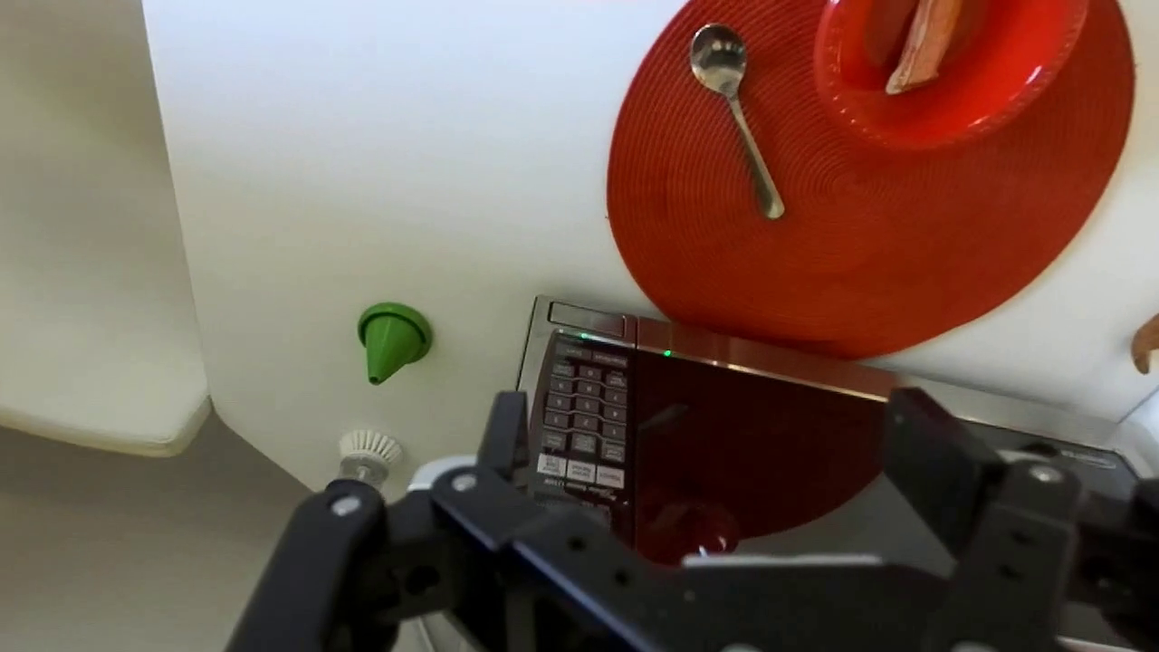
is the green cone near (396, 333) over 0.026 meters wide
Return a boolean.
true
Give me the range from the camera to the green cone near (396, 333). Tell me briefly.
Depth: 0.610 meters.
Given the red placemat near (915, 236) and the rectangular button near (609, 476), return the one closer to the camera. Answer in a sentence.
The rectangular button is closer to the camera.
